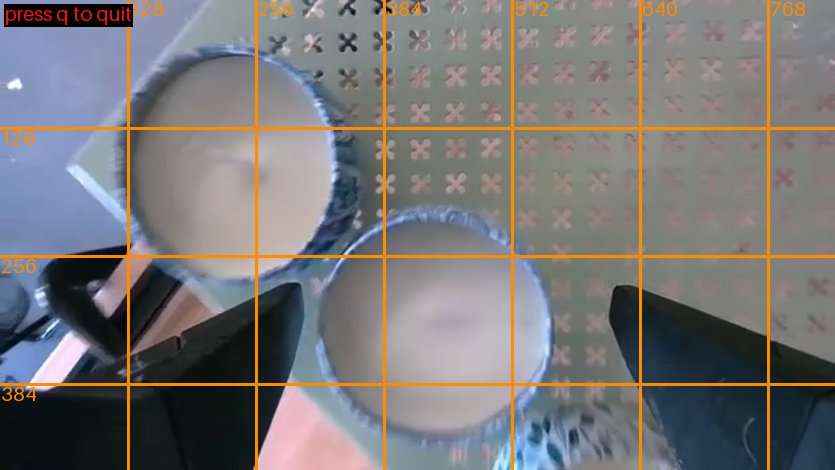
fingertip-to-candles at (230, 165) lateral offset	0.06 meters left.
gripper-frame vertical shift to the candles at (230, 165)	0.04 meters up.
